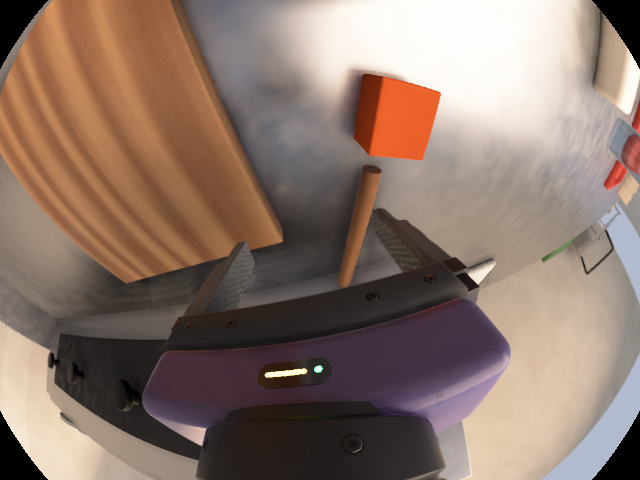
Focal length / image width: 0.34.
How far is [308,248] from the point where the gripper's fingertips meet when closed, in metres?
0.12

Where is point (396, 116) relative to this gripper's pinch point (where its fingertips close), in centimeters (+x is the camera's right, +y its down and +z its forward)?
(6.1, -8.4, -5.7)

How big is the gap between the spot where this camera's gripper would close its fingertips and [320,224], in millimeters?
86

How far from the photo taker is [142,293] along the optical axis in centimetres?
33.9

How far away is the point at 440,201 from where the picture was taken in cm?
26.9

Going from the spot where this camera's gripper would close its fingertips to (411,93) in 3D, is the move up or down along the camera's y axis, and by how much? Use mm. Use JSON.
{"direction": "up", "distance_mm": 98}

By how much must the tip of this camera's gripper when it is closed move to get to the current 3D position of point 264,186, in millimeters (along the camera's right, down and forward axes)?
(-48, -52, 25)

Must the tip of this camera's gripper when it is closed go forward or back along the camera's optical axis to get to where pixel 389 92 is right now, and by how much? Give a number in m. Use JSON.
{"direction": "back", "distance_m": 0.070}

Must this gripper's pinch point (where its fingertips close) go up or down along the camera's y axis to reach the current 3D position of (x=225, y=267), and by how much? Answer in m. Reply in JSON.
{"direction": "down", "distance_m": 0.021}

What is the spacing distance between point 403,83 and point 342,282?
269 mm

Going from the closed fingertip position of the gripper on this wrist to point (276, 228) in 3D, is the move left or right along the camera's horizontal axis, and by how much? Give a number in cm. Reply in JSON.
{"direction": "left", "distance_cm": 3.9}

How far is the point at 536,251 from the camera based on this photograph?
580 mm

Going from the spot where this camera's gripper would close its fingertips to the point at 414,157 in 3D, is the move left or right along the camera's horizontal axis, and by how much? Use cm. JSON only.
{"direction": "right", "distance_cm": 8.3}

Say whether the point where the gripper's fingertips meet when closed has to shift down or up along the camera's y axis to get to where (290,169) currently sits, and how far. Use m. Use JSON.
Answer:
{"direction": "up", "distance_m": 0.066}

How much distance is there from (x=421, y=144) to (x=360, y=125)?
0.05 meters

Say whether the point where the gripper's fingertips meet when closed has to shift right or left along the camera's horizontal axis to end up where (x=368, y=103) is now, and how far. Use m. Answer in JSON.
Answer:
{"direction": "right", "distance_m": 0.043}

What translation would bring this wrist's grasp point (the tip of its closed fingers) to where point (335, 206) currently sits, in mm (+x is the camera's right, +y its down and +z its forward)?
(26, -37, 63)

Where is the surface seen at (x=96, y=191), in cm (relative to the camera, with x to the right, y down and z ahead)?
(-22.9, -5.0, 13.6)

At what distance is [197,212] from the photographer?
7.55 inches
